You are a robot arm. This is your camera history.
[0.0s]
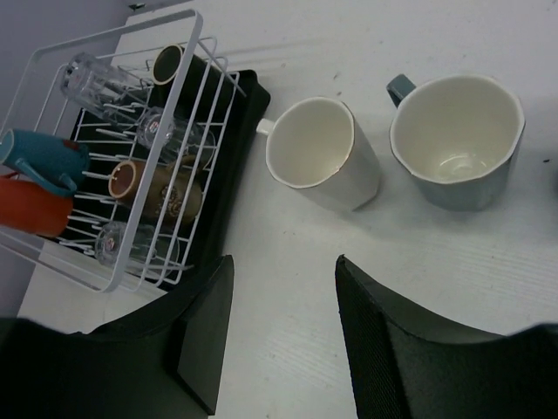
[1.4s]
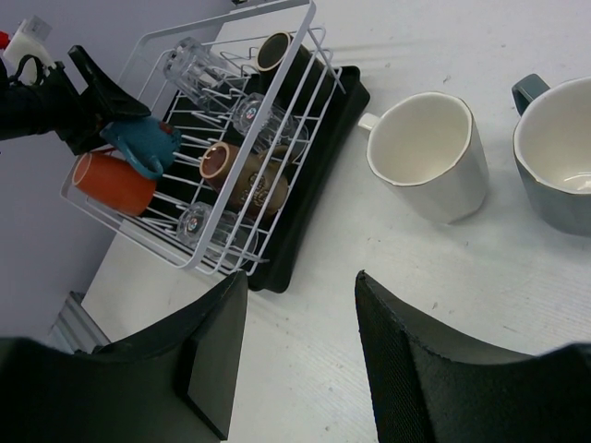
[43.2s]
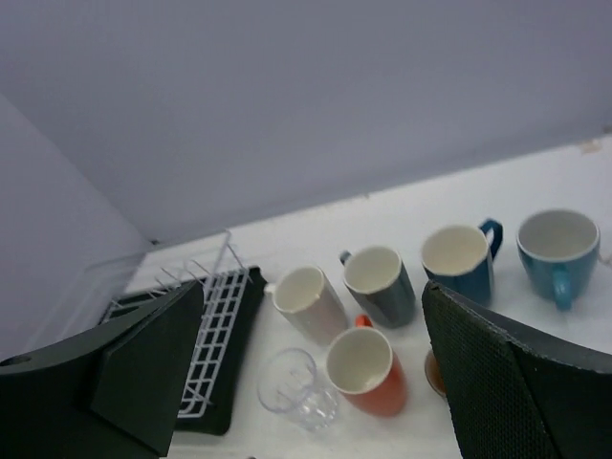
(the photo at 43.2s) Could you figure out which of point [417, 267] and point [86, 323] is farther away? Point [86, 323] lies farther out.
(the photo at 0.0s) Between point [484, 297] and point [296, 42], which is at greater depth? I'd go with point [296, 42].
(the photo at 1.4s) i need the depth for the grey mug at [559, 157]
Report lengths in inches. Roughly 10.5 inches from the viewpoint.
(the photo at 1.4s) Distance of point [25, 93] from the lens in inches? 16.7 inches or so.
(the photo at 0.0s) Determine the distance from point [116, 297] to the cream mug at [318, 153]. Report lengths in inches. 15.6 inches or so.
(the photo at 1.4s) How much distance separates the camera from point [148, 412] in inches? It's about 2.3 inches away.
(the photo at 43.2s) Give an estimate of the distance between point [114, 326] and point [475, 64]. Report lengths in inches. It's about 27.0 inches.
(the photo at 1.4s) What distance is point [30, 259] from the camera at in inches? That's 26.4 inches.
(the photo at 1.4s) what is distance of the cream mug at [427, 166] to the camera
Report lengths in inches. I'd estimate 12.8 inches.
